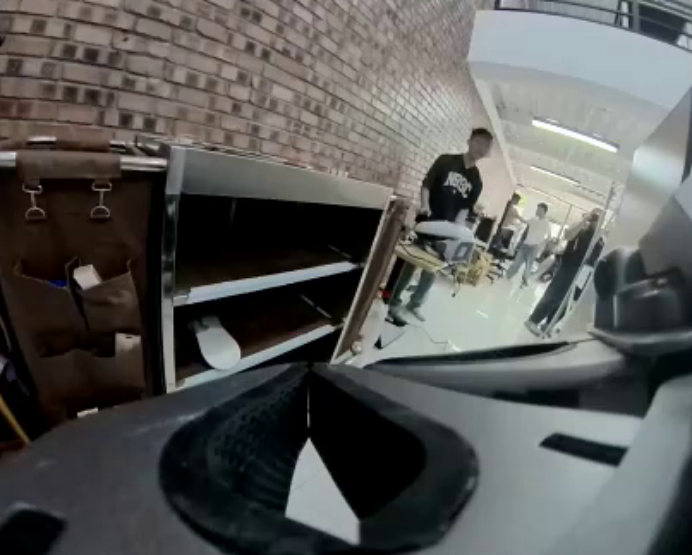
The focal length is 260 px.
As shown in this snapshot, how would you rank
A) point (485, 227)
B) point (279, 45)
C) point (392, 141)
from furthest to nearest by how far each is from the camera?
point (485, 227) > point (392, 141) > point (279, 45)

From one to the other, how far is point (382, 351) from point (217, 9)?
2085 mm

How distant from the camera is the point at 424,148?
2071mm

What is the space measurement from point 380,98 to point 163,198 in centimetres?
147.7

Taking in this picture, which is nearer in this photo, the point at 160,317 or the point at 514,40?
the point at 160,317

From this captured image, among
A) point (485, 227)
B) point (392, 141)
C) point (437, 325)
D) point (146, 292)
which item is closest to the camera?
point (146, 292)

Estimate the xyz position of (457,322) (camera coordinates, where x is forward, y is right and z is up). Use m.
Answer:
(2.616, 1.142, -0.467)

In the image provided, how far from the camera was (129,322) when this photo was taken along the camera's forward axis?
0.397 meters

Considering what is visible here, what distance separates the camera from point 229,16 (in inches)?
22.40

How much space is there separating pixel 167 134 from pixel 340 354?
1238 mm

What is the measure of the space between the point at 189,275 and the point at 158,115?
1.847ft

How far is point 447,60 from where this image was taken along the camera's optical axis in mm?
1732

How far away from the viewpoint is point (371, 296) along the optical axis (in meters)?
1.300

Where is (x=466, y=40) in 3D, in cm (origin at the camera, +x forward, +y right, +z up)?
(181.8, 125.2, 220.7)

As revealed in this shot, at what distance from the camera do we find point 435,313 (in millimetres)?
2648

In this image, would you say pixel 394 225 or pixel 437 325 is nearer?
pixel 394 225

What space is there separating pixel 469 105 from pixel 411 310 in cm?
235.8

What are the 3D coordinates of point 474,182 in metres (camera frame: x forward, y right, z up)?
(1.857, 1.014, 0.704)

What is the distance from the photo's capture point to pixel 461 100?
7.347 feet

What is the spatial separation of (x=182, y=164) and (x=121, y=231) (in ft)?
0.526

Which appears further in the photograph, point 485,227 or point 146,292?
point 485,227

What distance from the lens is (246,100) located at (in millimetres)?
800

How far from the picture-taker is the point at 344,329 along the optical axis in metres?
1.143
